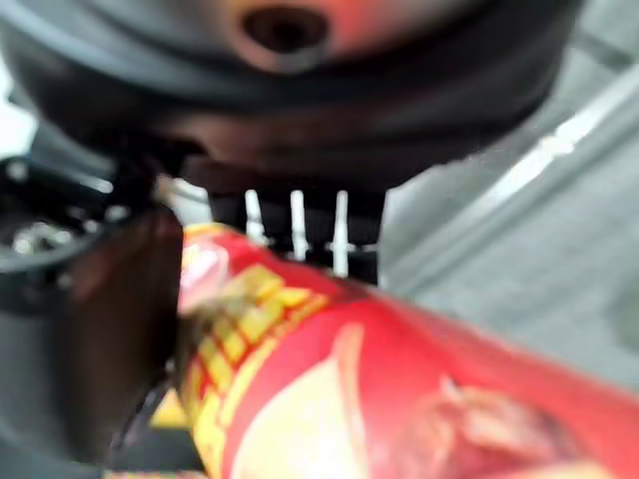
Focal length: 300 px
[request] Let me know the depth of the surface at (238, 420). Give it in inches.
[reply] 2.4 inches
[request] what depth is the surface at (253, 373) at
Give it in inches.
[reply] 2.5 inches
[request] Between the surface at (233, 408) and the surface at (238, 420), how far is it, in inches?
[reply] 0.1 inches
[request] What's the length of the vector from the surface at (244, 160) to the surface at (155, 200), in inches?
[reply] 0.8 inches
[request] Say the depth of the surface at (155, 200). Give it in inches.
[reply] 2.5 inches
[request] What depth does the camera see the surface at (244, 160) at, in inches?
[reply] 2.5 inches
